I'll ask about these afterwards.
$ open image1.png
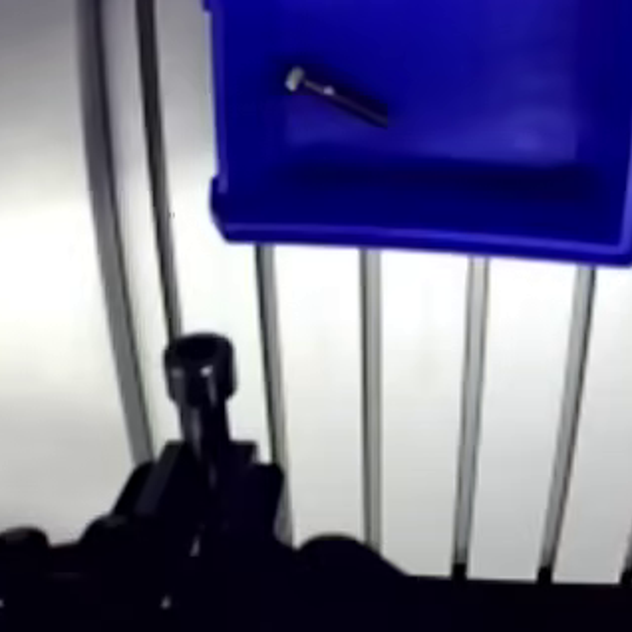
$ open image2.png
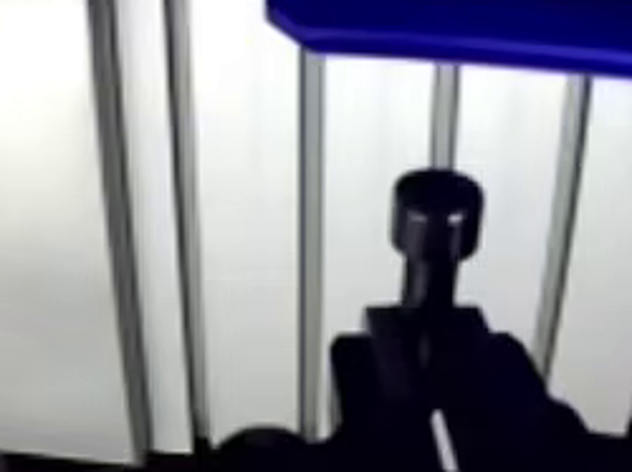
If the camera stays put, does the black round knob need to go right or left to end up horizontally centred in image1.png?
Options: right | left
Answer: right
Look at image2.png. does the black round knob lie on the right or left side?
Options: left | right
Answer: right
